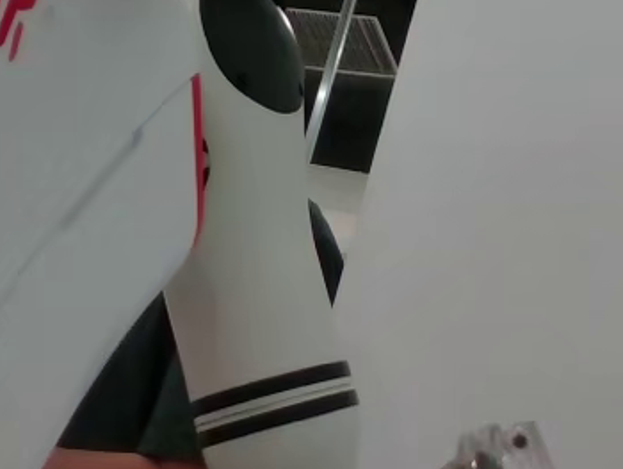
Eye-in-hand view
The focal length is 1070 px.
camera-to-surface at (413, 271) minus camera-to-surface at (330, 400)? Tell me briefly. 384 mm behind.
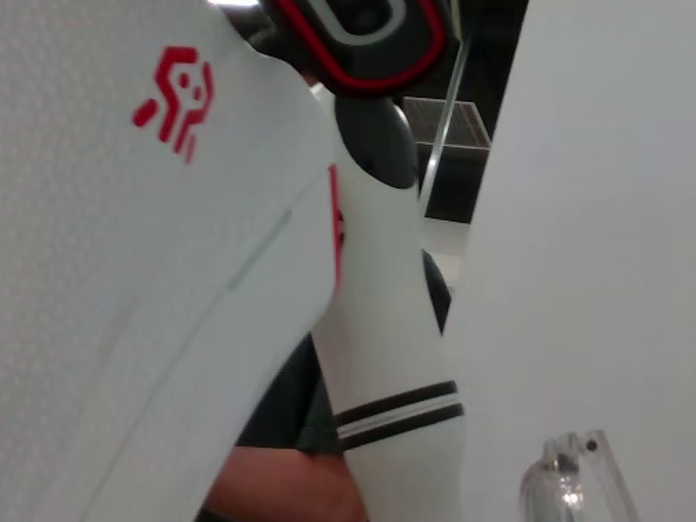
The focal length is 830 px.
camera-to-surface at (491, 109) minus camera-to-surface at (37, 212)? Tell me briefly. 3343 mm behind.
